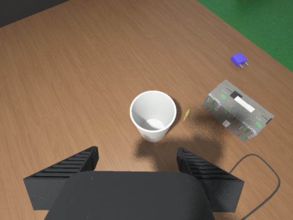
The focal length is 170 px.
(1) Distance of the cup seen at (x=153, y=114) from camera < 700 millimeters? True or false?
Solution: true
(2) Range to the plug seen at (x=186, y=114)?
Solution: 445 millimeters
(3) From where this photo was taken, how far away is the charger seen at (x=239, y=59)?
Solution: 511 millimeters
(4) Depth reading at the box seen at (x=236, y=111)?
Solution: 391 millimeters
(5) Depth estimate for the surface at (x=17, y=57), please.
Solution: 577 millimeters
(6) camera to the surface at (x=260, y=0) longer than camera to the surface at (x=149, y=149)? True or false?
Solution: true
